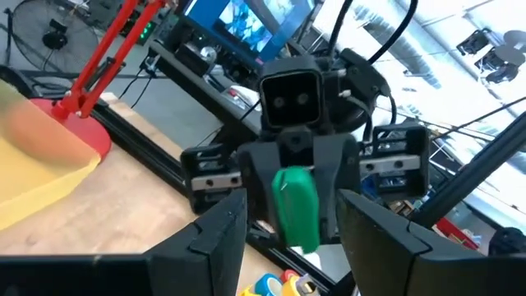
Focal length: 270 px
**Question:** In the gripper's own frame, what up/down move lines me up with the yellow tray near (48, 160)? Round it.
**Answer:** It's 9 centimetres down.

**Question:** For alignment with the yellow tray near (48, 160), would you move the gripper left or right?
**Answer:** Left, I think.

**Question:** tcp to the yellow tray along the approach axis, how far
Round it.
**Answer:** Looks like 26 centimetres.

